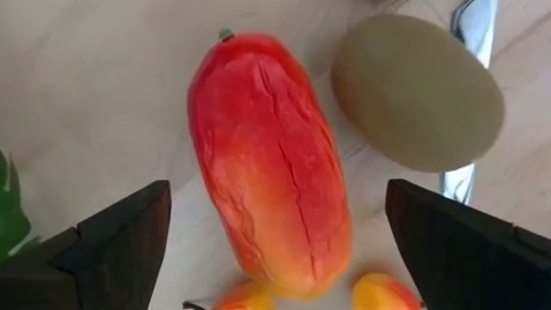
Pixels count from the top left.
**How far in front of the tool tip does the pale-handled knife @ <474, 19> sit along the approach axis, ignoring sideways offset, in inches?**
3.0 in

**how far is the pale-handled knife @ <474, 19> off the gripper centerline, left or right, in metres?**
right: 0.093 m

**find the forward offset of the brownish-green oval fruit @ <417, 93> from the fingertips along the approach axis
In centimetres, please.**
2.9 cm

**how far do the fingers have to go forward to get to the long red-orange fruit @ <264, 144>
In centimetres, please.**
2.1 cm

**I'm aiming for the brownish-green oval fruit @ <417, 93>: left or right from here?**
right

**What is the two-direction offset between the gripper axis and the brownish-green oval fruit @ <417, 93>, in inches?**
right: 2.0 in; up: 0.9 in

